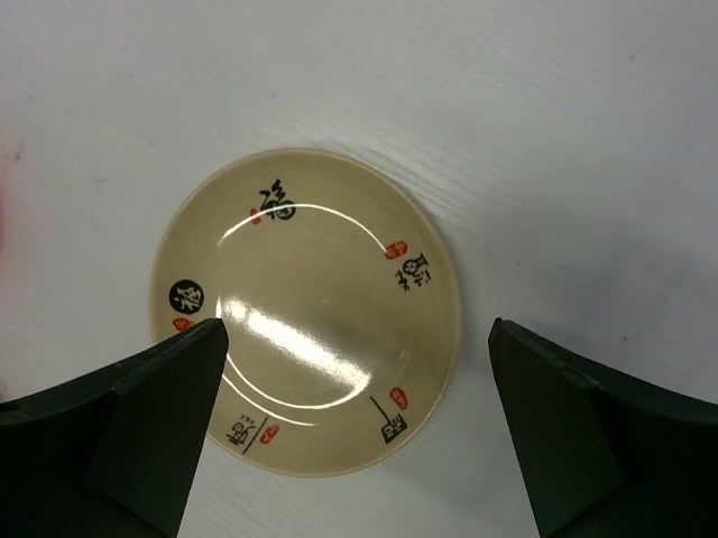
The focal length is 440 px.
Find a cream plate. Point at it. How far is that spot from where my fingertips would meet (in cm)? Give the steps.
Where the fingertips would meet: pixel (355, 329), depth ≈ 14.9 cm
Cream plate: pixel (325, 271), depth ≈ 21.1 cm
Forward = object depth - fingertip depth = 21.1 - 14.9 = 6.2 cm
Right of the fingertips ≈ -1.4 cm
Down from the fingertips ≈ -1.9 cm
Distance = sqrt(forward^2 + right^2 + down^2) = sqrt(6.2^2 + (-1.4)^2 + (-1.9)^2) = 6.6 cm
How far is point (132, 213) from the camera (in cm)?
23.7
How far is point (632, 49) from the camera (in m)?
0.175
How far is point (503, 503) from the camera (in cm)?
19.9
